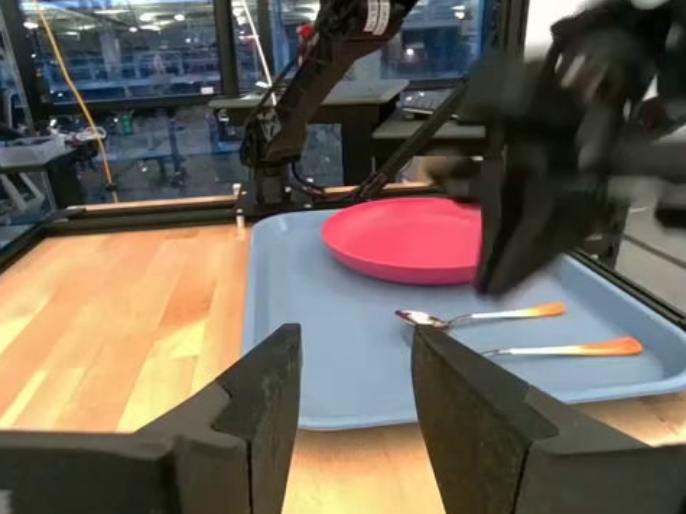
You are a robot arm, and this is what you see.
So how far away from us is pixel (445, 277) in this picture?
(A) 48 cm
(B) 24 cm
(C) 34 cm
(D) 17 cm
Answer: (A)
Please determine whether pixel (52, 185) is closer to the camera than pixel (243, 158).
(A) No
(B) Yes
Answer: (A)
Report the depth value at pixel (83, 179).
(A) 401 cm
(B) 97 cm
(C) 155 cm
(D) 249 cm
Answer: (D)
